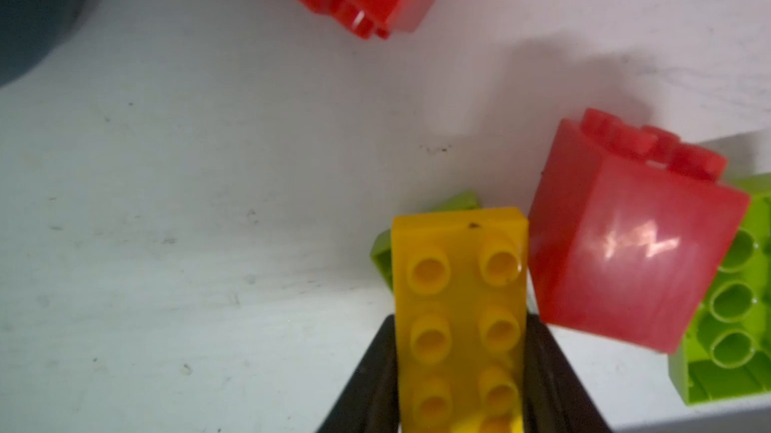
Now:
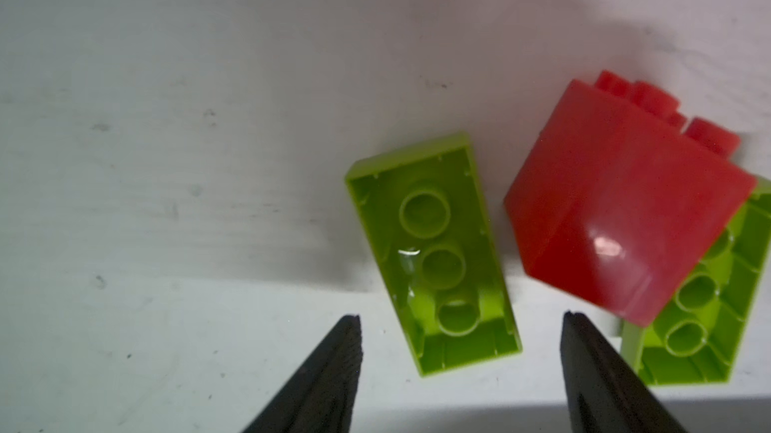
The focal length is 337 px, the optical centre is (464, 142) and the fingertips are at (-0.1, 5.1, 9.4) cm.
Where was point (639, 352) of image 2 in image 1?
[685, 368]
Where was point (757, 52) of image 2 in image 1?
[744, 54]
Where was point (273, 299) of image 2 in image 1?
[330, 363]
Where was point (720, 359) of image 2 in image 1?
out of view
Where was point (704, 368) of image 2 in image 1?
[762, 376]
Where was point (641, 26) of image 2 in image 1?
[618, 56]
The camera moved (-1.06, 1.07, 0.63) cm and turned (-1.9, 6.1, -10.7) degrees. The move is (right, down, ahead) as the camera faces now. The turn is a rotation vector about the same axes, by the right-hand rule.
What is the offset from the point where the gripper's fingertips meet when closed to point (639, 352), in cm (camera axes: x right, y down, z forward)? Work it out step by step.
Match in image 1: (685, 368)
Lens distortion: small
With the camera's turn undone = (685, 368) rotated by (1.9, -6.1, 10.7) degrees = (593, 372)
Shift in x = 593 − 639 = -46 px
Pixels from centre = 593 − 464 = 129 px
Depth = (focal length × move right − pixels from centre × move ahead) ÷ shift = (337 × (-1.06) − 129 × 0.63) ÷ (-46) = (-357.22 − 81.27) ÷ (-46) = -438.49 ÷ (-46) = 9.5 cm
Right of the camera ≈ 5.0 cm
Down from the camera ≈ 5.6 cm
From the fingertips = (right, down, depth) − fingertips = (5.0, 5.6, 9.5) − (-0.1, 5.1, 9.4) = (5.1, 0.5, 0.1) cm
Between the fingers? no
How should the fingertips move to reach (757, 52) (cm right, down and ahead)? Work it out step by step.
Match in image 1: (744, 54)
Lens distortion: small
With the camera's turn undone = (744, 54) rotated by (1.9, -6.1, 10.7) degrees = (701, 96)
Shift in x = 701 − 757 = -56 px
Pixels from centre = 701 − 464 = 237 px
Depth = (focal length × move right − pixels from centre × move ahead) ÷ shift = (337 × (-1.06) − 237 × 0.63) ÷ (-56) = (-357.22 − 149.31) ÷ (-56) = -506.53 ÷ (-56) = 9.0 cm
Right of the camera = (x − centre x) × depth ÷ focal length = (757 − 464) × 9.0 ÷ 337 = 7.8 cm
Down from the camera = (y − centre y) × depth ÷ focal length = (52 − 142) × 9.0 ÷ 337 = -2.4 cm
From the fingertips = (right, down, depth) − fingertips = (7.8, -2.4, 9.0) − (-0.1, 5.1, 9.4) = (7.9, -7.5, -0.4) cm
Between the fingers? no
